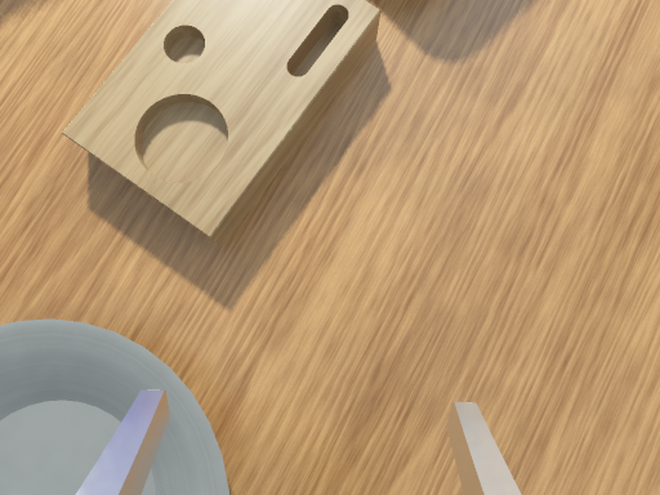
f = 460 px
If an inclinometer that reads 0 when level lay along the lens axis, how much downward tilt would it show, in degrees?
81°

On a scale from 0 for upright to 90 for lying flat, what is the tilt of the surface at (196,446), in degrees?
65°

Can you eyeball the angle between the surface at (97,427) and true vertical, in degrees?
90°

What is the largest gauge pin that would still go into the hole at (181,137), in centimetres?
3.7 cm

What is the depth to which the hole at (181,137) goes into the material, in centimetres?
0.7 cm

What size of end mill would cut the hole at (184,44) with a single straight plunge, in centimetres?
1.7 cm

